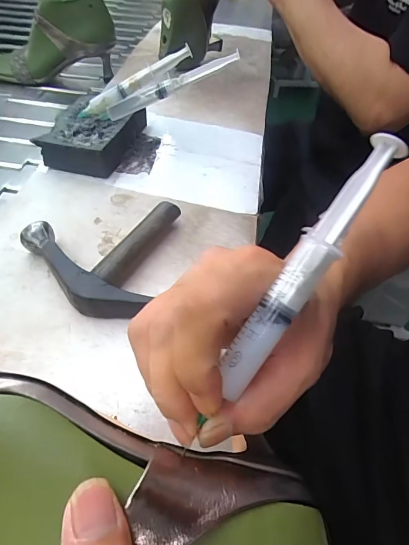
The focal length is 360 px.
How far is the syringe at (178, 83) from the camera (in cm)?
40.2
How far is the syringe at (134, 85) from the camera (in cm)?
41.3
